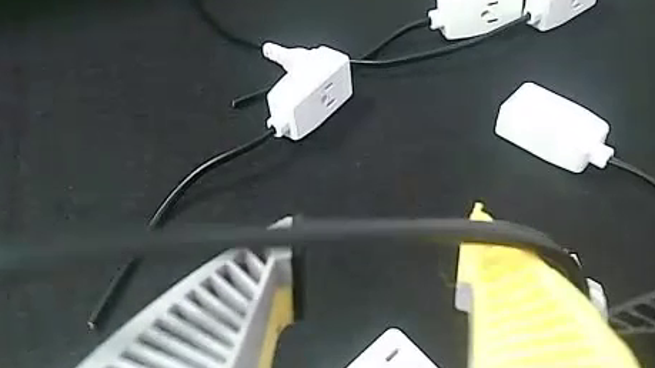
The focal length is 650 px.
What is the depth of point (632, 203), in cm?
30.5
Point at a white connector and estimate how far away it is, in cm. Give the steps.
Position in the image: (316, 86)
Edges: (306, 49), (311, 130)
Size in pixels = √((311 − 306)² + (130 − 49)²) = 81 px
Real size ≈ 4.3 cm
Distance from the camera = focal length × real size ÷ size in pixels = 650 × 4.3 ÷ 81 = 34.5 cm
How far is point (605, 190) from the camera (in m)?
0.311
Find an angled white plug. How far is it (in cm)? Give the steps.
Position in the image: (547, 124)
Edges: (502, 102), (609, 156)
Size in pixels = √((609 − 502)² + (156 − 102)²) = 120 px
Real size ≈ 5.7 cm
Distance from the camera = focal length × real size ÷ size in pixels = 650 × 5.7 ÷ 120 = 30.9 cm
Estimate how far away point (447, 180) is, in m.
0.318
